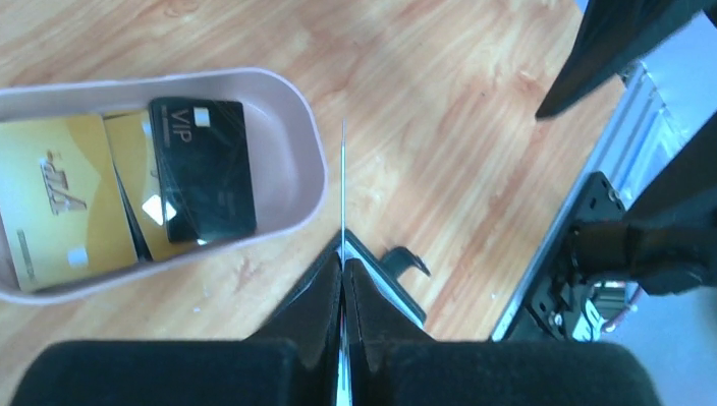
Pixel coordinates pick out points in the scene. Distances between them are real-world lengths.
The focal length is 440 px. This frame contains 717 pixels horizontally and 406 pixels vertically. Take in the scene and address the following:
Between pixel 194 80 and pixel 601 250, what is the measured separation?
1.272 ft

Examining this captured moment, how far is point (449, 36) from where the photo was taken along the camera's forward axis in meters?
0.41

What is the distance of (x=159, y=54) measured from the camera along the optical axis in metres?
0.28

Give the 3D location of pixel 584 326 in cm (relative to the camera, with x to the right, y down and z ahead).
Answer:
(23.9, 13.1, 46.7)

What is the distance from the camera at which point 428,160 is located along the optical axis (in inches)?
15.05

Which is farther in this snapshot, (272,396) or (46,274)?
(46,274)

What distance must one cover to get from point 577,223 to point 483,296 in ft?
0.49

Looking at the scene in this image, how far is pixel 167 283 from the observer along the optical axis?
262mm

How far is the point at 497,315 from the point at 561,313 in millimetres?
87

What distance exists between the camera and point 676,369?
1.820ft

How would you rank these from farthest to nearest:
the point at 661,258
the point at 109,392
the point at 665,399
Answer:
the point at 665,399
the point at 661,258
the point at 109,392

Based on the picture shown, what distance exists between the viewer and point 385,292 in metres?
0.33

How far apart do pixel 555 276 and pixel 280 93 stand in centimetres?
32.7

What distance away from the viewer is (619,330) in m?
0.50

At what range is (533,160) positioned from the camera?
1.499ft

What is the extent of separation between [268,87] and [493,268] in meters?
0.26

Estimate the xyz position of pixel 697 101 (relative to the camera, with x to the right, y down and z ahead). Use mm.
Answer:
(463, -139, 608)

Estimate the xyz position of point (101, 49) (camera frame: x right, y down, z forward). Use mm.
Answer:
(-154, -92, 259)

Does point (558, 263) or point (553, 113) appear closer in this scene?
point (553, 113)

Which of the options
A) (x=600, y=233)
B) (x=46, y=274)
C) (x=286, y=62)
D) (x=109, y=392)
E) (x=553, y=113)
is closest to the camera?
(x=109, y=392)

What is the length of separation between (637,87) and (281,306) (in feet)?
1.85

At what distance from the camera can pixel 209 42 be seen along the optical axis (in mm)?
294

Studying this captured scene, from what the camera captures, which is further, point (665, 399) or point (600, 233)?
point (665, 399)
